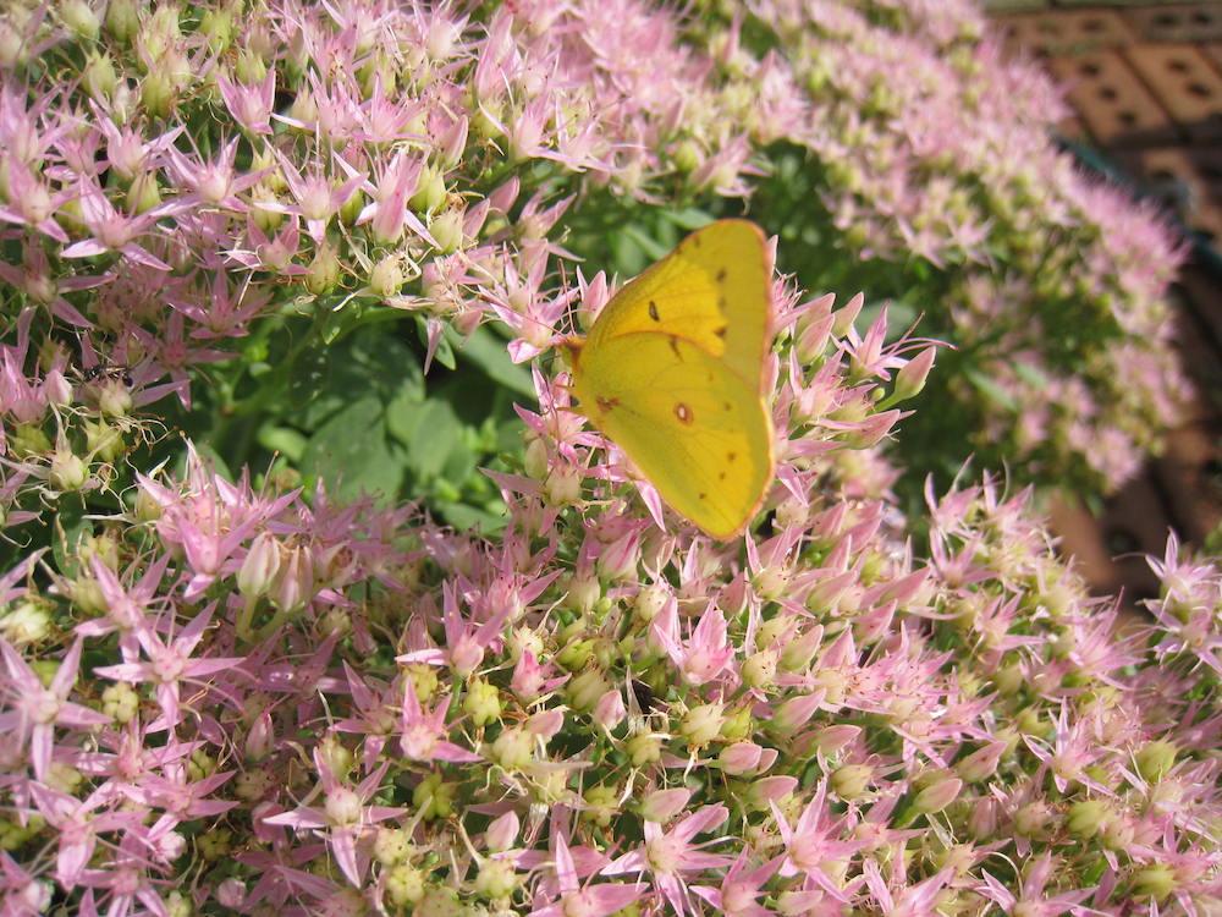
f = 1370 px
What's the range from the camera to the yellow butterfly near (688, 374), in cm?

13.8 cm

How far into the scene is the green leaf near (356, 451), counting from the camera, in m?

0.177 m

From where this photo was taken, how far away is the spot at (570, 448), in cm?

14.6 cm

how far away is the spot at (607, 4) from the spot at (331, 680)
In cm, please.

10.7 cm

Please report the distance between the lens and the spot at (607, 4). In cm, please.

19.4 cm

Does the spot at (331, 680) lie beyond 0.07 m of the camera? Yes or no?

yes

